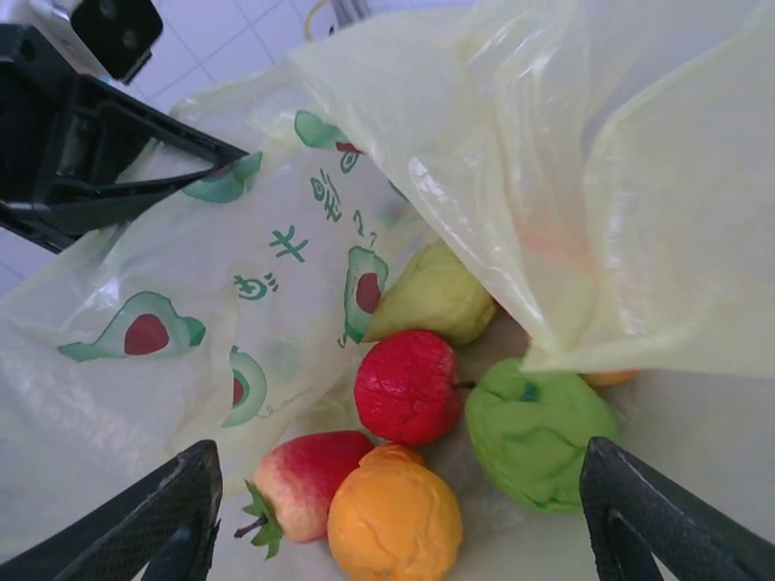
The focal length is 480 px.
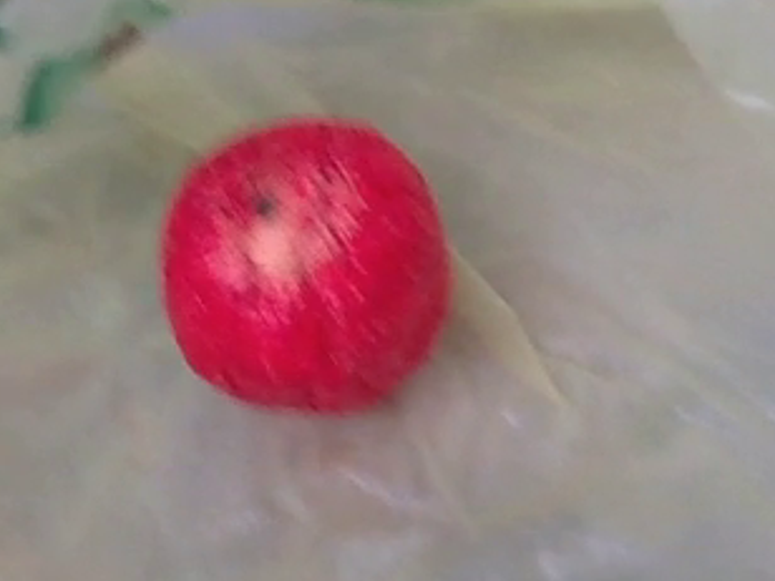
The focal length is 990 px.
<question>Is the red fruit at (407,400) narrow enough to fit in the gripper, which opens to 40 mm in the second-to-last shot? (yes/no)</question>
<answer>no</answer>
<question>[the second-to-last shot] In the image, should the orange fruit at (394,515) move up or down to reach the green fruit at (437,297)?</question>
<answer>up</answer>
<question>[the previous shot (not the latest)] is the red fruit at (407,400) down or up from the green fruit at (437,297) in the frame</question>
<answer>down</answer>
